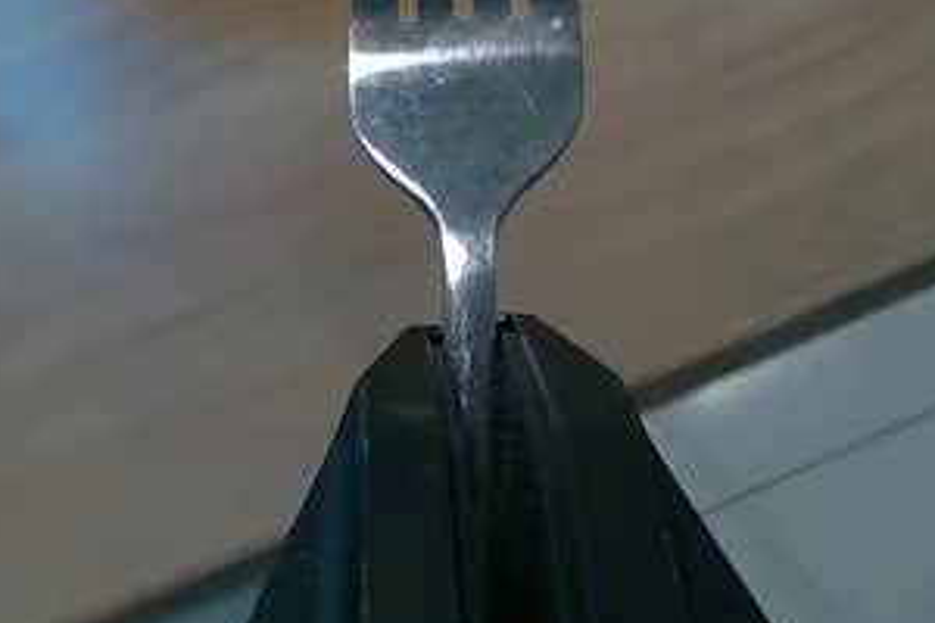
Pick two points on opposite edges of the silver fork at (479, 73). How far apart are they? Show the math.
True size ≈ 2.3 cm
Edges: (350, 73), (581, 73)
Size in the image = 581 − 350 = 231 px
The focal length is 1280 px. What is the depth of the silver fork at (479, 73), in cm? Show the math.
Depth = focal length × true size ÷ size in the image = 1280 × 2.3 ÷ 231 = 12.7 cm
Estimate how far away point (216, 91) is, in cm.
29.0
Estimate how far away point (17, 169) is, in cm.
28.1
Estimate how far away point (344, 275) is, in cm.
23.5
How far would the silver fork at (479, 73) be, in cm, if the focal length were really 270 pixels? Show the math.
Depth = focal length × true size ÷ size in the image = 270 × 2.3 ÷ 231 = 2.7 cm
